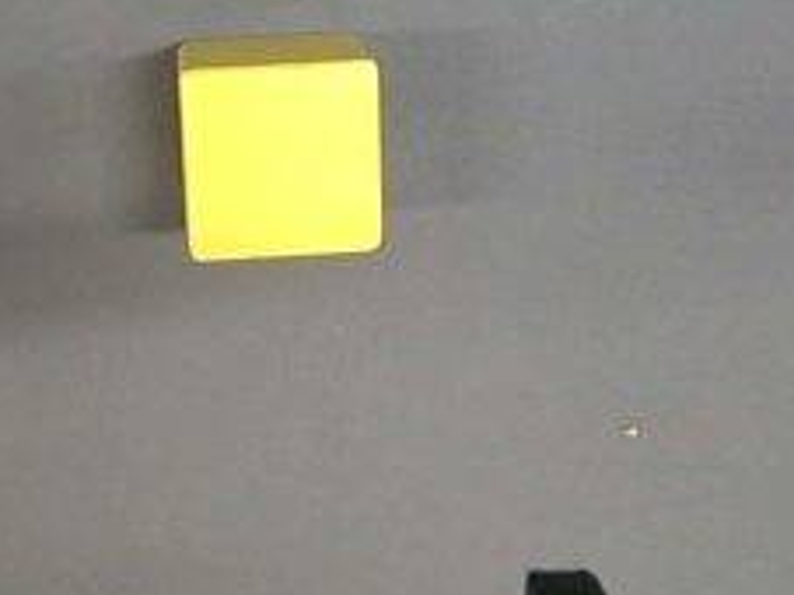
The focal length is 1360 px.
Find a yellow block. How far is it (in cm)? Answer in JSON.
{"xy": [274, 110], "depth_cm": 33.7}
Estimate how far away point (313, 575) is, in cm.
41.4
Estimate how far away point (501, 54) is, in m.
0.384
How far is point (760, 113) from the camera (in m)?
0.389
